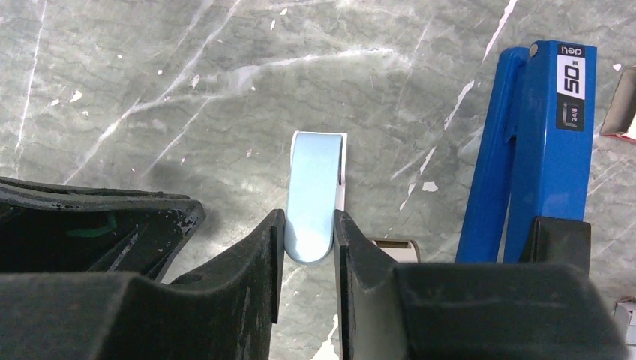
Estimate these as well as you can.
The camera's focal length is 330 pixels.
1. Range to point (574, 250)? [centimeters] No need to be exact.
I'd estimate 14 cm.
2. Which one is closer to the lens, the marble table near (150, 90) or the blue stapler near (553, 143), in this image?
The blue stapler, by the look of it.
3. For this image, is point (376, 193) less than 24 cm away from the camera? Yes or no?
yes
4. please estimate depth for point (470, 130)
[centimeters] No need to be exact.
Its depth is about 18 cm.
5. i need the depth for point (424, 33)
[centimeters] No need to be exact.
18 cm.
6. If you measured straight from point (483, 173) to the marble table near (150, 90) with a ruler, what would you get? [centimeters] No need to be exact.
Roughly 19 cm in a straight line.
7. Is point (483, 173) less than 10 cm away from where the picture was taken? Yes or no?
no
